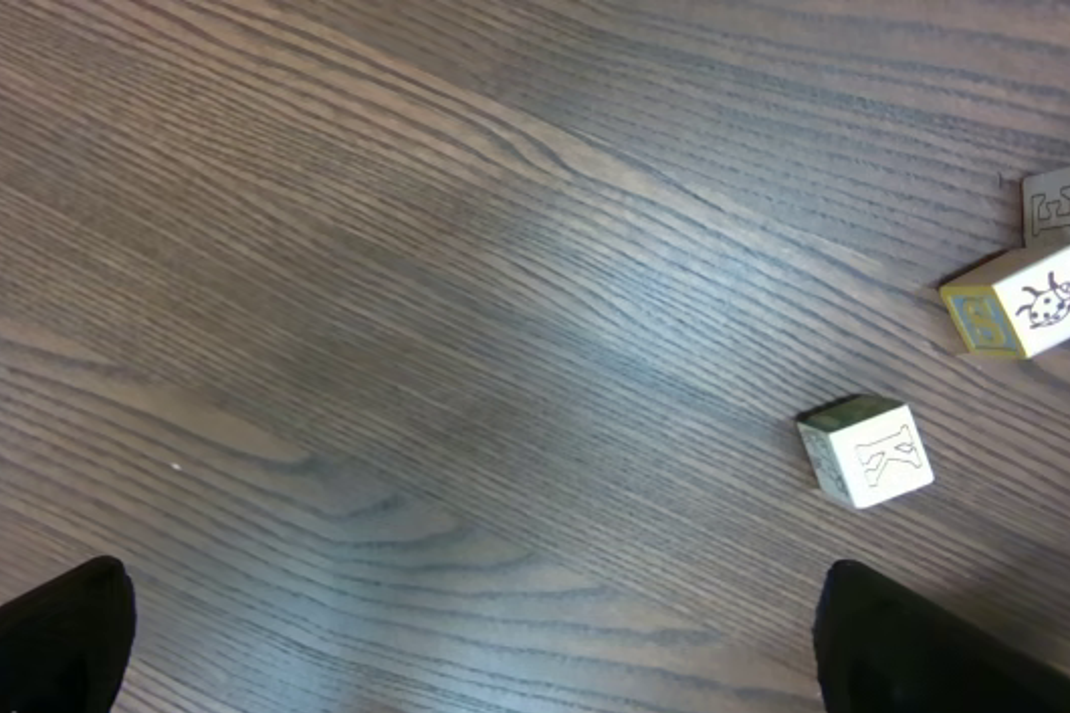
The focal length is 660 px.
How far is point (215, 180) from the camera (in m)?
0.270
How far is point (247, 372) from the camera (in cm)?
27.5
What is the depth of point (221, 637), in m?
0.285
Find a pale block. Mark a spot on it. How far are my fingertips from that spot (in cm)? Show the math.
Where the fingertips would meet: pixel (458, 597), depth ≈ 9.5 cm
Pale block: pixel (1064, 194), depth ≈ 23.1 cm
Forward = object depth - fingertip depth = 23.1 - 9.5 = 13.6 cm
Right of the fingertips ≈ 21.5 cm
Down from the fingertips ≈ -9.4 cm
Distance = sqrt(forward^2 + right^2 + down^2) = sqrt(13.6^2 + 21.5^2 + (-9.4)^2) = 27.1 cm
